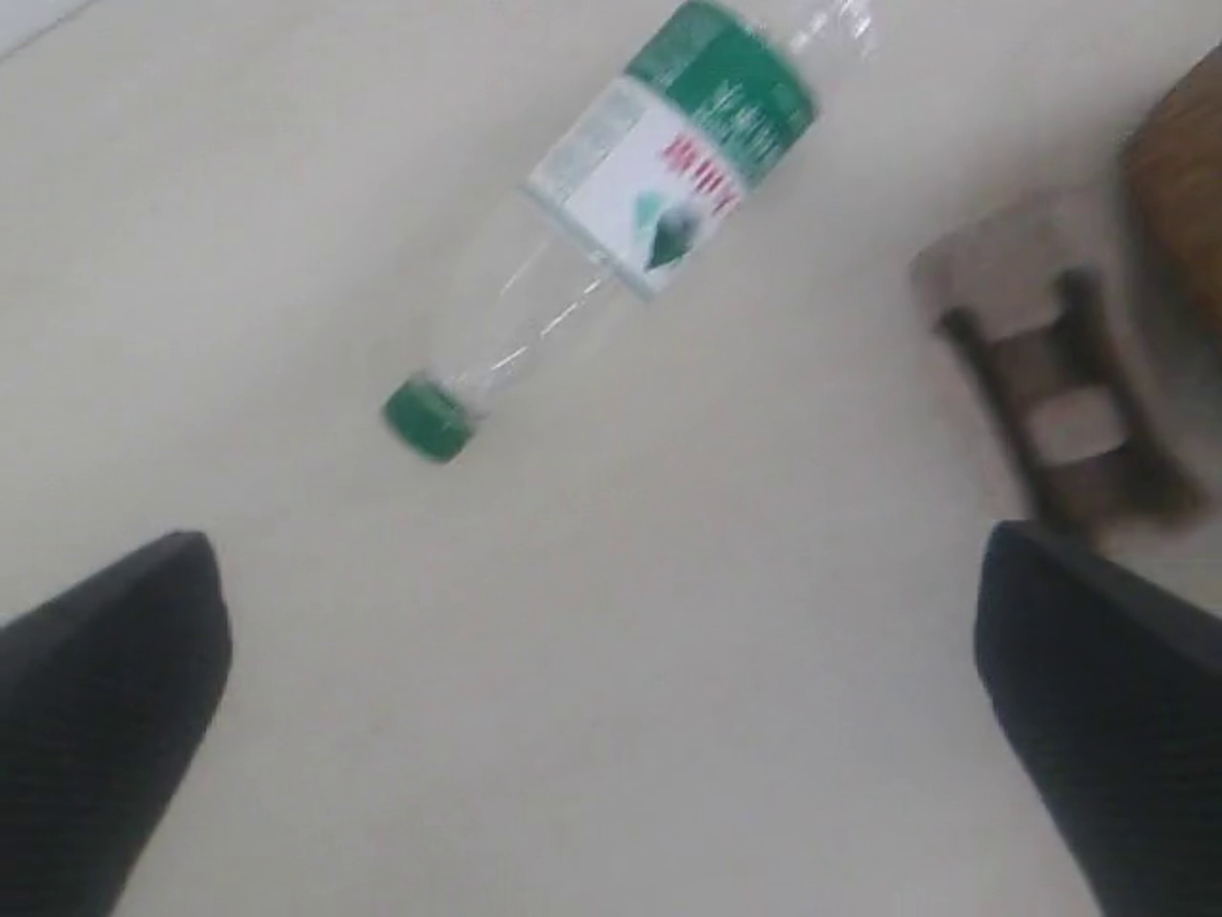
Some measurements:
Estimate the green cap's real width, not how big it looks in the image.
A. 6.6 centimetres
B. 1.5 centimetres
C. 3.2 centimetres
C.
